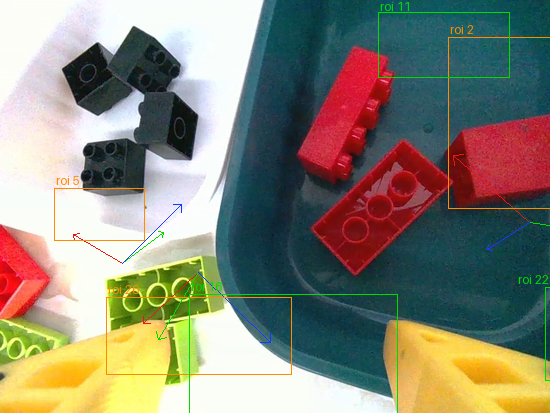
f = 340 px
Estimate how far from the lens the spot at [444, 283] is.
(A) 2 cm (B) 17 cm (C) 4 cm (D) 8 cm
B
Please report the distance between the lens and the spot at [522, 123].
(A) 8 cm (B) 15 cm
B
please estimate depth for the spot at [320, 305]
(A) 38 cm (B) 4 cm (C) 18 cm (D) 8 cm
C
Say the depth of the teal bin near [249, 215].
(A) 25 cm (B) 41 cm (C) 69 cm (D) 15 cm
D
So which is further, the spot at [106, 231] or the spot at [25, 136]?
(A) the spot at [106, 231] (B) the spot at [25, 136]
B
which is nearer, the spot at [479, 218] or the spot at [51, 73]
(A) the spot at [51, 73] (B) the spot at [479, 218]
B
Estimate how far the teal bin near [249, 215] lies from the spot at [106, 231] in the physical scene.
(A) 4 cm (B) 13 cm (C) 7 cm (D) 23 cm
C
